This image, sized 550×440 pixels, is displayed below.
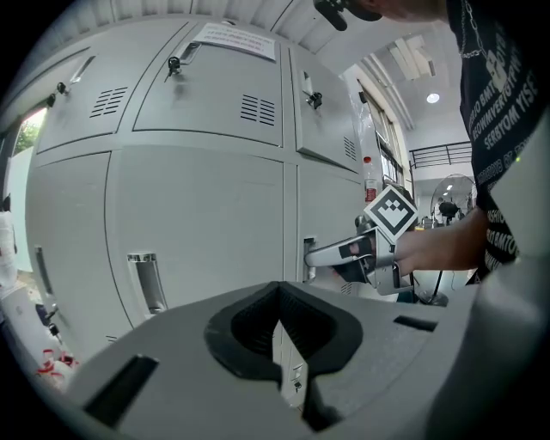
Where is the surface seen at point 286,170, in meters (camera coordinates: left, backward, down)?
(-0.020, -0.235, -0.092)

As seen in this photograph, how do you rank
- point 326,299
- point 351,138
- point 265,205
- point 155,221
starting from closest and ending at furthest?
point 326,299 < point 155,221 < point 265,205 < point 351,138

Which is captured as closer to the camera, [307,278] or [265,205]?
[265,205]

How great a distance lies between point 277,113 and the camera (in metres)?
0.222

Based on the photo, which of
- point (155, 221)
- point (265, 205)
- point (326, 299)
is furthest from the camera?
point (265, 205)

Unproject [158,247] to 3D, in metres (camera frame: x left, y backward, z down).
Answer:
(0.163, -0.142, 0.039)

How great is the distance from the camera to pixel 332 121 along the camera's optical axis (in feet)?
0.963

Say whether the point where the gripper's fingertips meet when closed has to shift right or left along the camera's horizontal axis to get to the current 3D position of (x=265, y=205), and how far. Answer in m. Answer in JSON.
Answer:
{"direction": "left", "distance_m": 0.025}

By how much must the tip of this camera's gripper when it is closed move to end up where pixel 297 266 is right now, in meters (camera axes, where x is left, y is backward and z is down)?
(-0.037, -0.146, 0.044)

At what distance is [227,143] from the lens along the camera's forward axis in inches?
7.19

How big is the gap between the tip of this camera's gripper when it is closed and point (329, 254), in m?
0.122

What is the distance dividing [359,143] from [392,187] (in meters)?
0.332

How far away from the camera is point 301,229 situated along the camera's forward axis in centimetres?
25.4

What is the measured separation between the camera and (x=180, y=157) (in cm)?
15.1

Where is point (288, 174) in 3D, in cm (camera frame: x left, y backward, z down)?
(-2.3, -23.7, -8.6)

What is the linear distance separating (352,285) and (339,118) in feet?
1.784

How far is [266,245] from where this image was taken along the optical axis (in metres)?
0.221

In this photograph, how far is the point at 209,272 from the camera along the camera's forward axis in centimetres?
17.6

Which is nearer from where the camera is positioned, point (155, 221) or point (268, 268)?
point (155, 221)

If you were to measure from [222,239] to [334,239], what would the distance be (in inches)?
10.16

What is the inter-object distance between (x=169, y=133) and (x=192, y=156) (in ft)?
0.179

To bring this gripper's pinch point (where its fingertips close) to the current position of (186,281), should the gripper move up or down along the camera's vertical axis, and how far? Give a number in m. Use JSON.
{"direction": "down", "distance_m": 0.039}

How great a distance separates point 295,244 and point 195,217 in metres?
0.180

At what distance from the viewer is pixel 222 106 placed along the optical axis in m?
0.172

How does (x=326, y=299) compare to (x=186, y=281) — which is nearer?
(x=326, y=299)

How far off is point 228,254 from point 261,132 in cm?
21.8

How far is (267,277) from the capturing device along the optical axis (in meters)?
0.224
